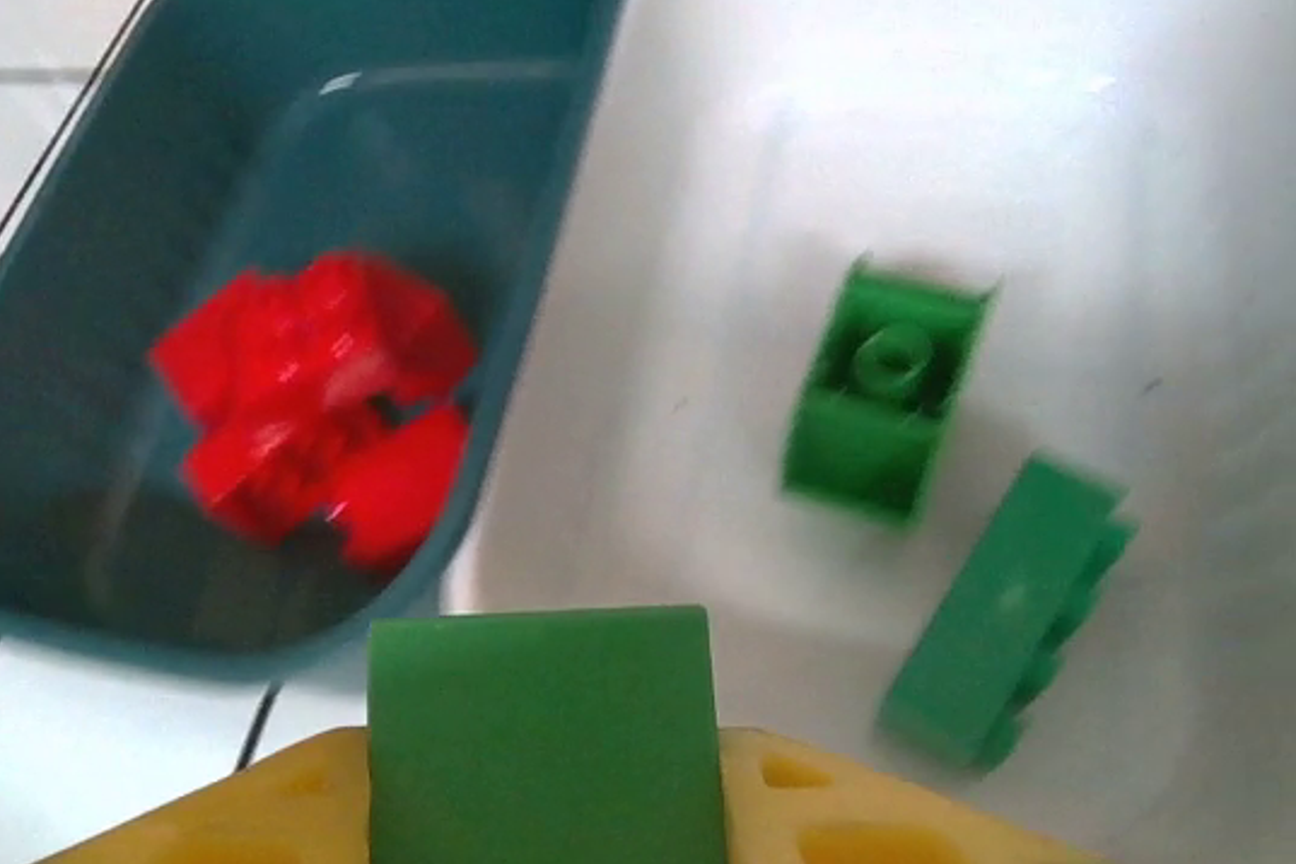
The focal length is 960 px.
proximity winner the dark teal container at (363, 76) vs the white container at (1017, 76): white container
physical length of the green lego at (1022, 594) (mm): 65
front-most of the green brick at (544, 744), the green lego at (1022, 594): green brick
